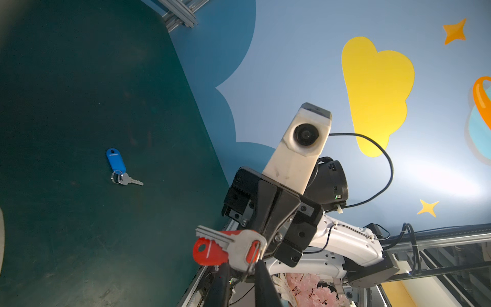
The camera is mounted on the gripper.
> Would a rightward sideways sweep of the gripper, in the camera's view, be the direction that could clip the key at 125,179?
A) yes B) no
B) no
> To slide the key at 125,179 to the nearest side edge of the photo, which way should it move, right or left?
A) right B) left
B) left
